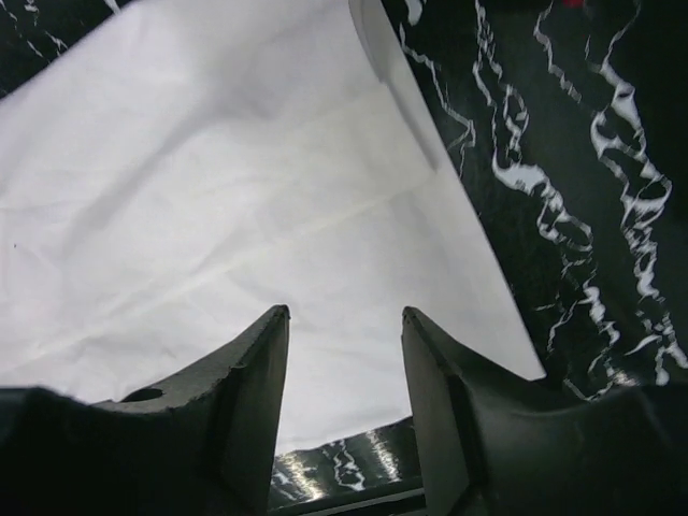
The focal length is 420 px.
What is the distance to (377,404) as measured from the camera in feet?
1.082

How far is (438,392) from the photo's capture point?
0.091 m

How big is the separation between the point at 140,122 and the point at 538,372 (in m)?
0.311

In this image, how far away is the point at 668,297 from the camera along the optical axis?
27.6 cm

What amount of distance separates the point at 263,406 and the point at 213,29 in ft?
0.638

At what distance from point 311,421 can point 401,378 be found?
0.086 metres

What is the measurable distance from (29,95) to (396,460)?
36.7cm

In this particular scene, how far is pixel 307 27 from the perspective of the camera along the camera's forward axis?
0.211 m

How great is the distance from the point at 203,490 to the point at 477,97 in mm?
223

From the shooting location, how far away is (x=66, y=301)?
0.974ft

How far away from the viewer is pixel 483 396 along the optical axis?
0.238 ft

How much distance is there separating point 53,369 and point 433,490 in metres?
0.342

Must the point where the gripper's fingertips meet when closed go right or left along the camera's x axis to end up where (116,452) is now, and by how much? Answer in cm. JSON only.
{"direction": "left", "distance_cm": 2.4}

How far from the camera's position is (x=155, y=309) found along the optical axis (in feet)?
0.972

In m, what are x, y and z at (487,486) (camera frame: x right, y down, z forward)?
(0.021, 0.035, 0.064)

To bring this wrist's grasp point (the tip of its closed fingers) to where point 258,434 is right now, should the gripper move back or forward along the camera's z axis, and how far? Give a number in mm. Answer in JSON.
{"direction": "back", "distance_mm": 49}

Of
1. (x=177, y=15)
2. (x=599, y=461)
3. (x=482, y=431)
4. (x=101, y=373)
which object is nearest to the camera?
(x=599, y=461)

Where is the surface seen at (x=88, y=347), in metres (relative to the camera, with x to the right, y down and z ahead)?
(-0.196, 0.064, 0.315)

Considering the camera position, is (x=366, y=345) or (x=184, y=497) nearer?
(x=184, y=497)

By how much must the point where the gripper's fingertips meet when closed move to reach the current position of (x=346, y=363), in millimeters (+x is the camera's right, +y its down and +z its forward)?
(1, 55, 162)

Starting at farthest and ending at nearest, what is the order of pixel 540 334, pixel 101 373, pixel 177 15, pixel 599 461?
1. pixel 101 373
2. pixel 540 334
3. pixel 177 15
4. pixel 599 461

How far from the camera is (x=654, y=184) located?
24.3cm

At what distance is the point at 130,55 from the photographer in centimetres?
22.1

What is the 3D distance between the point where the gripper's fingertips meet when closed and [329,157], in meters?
0.122

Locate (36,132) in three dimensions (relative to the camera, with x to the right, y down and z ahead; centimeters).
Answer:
(-18.1, -7.5, 24.1)
